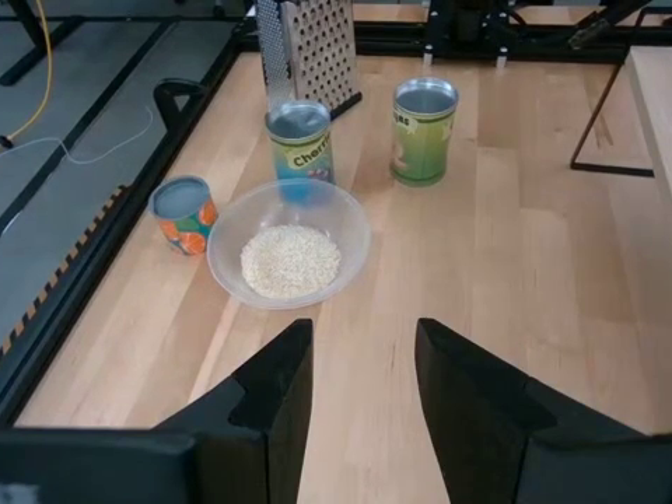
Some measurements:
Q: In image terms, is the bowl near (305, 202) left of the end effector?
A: Yep.
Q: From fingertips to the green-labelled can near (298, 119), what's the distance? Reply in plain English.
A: I estimate 408 mm.
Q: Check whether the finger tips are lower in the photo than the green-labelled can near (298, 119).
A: Yep.
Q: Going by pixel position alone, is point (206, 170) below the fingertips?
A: Nope.
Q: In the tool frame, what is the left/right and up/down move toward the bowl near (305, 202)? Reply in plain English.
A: It's 28 mm left and 55 mm down.
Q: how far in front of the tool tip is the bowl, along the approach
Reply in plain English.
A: About 380 mm.
